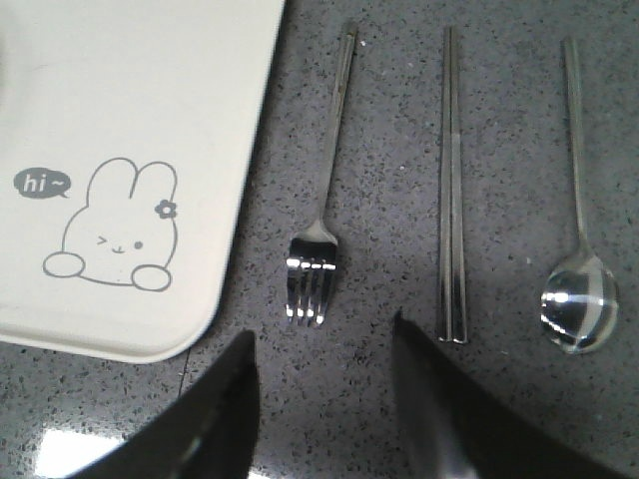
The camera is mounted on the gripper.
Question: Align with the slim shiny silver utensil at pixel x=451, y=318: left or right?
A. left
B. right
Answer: B.

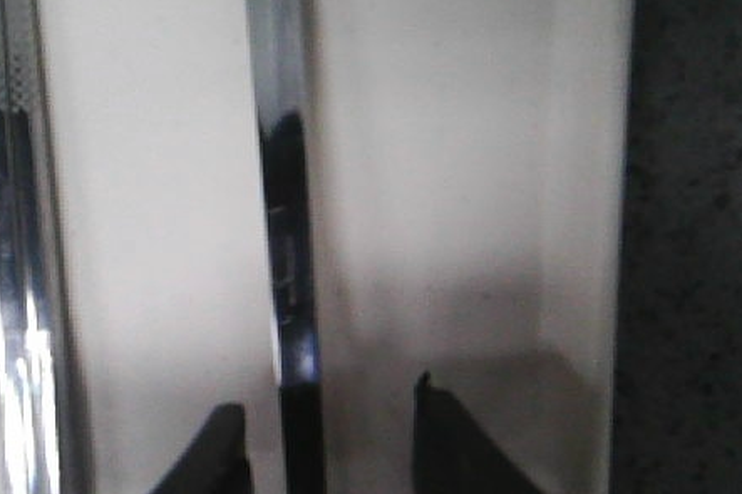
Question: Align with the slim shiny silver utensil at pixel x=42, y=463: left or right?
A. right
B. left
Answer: B.

